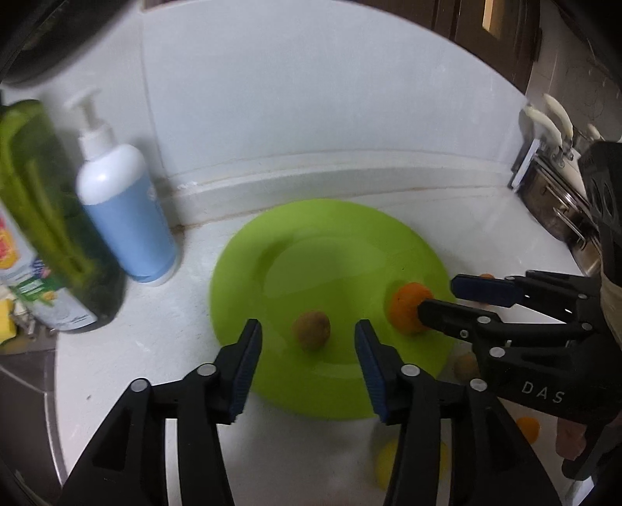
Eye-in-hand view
Check whether the distance from the camera to the orange seen at (406, 308) is below 9 cm. no
Check whether the distance from the camera to the lime-green plate seen at (331, 238) is below 46 cm. yes
Check whether the distance from the camera to the small brown fruit seen at (312, 329) is below 21 cm. yes
Check whether the distance from the camera to the spot at pixel (281, 435) is below 30 cm. yes
Check whether the distance from the camera to the spot at pixel (282, 312) is below 44 cm. yes
Check whether the distance from the camera to the spot at pixel (443, 285) is below 40 cm. yes
Along the viewing direction, how far away is the spot at pixel (271, 309)? 19.1 cm
